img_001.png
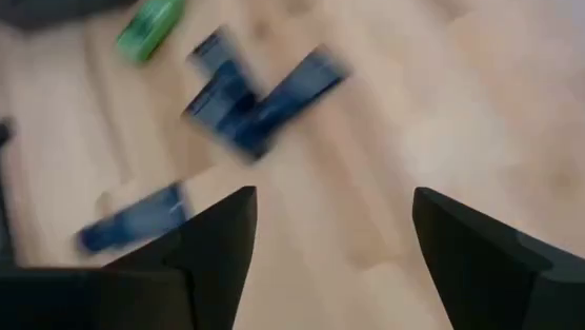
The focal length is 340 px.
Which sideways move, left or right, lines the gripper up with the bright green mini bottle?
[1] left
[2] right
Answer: [1]
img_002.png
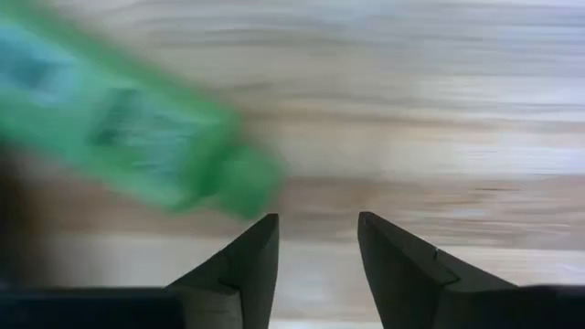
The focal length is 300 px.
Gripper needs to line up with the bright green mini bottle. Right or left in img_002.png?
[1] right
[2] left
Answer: [2]
